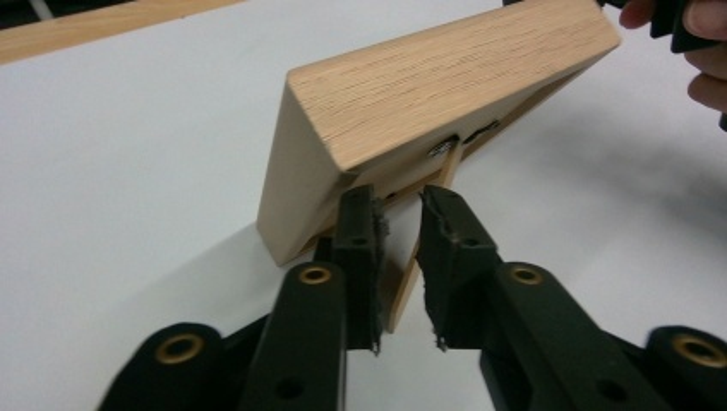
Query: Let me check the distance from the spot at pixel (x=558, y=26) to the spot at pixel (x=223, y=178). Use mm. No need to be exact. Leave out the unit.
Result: 182
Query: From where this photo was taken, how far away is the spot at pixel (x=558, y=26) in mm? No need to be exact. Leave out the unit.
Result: 121
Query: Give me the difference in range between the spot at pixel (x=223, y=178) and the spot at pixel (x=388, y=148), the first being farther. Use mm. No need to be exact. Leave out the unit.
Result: 132
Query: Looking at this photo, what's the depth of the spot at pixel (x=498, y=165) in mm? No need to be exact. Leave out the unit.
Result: 248
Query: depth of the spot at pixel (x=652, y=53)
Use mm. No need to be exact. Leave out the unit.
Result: 364
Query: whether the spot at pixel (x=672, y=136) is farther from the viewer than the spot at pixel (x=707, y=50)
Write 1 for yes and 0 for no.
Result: 1
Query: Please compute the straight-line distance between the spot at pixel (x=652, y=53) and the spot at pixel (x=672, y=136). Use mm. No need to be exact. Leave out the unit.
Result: 132
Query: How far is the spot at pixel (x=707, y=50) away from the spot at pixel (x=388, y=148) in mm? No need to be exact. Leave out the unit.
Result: 186
